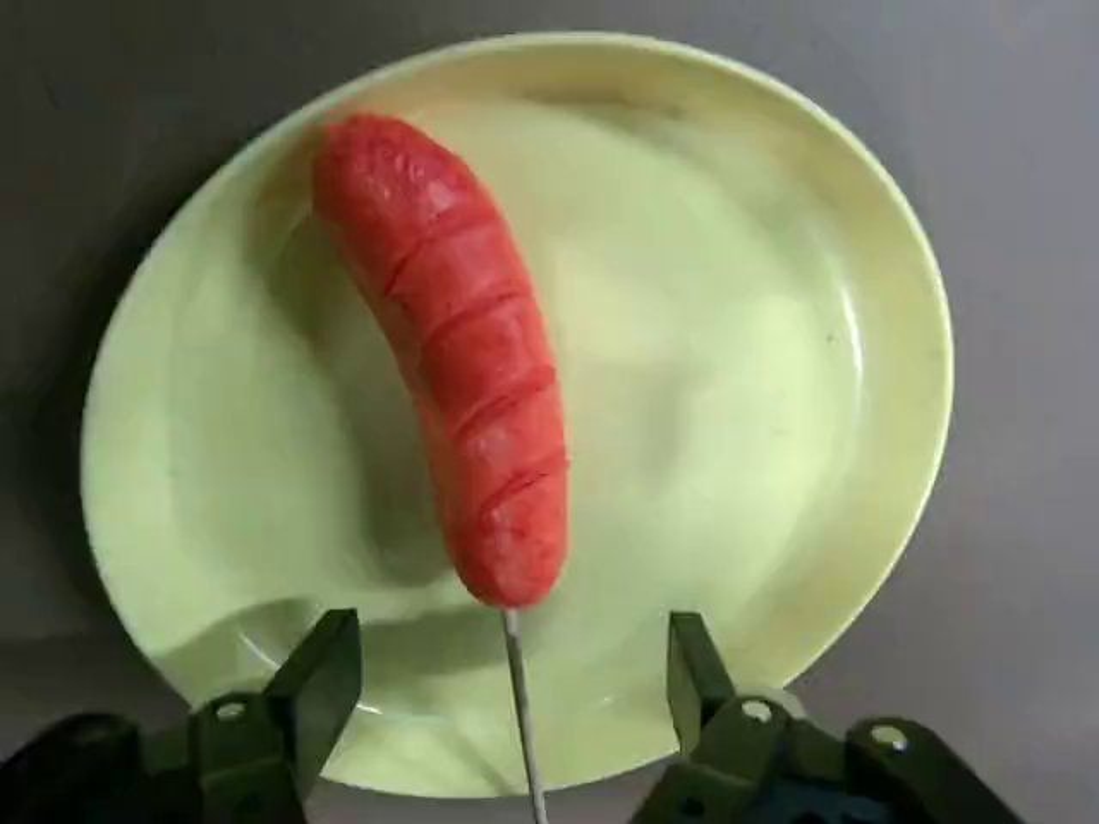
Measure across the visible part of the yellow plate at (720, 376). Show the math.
Physical size: about 18.2 cm
Opposite edges: (125, 628), (905, 200)
Size in the image = sqrt((905 - 125)^2 + (628 - 200)^2) = 890 px
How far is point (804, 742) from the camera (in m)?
0.097
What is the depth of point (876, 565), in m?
0.176
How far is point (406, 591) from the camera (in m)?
0.169
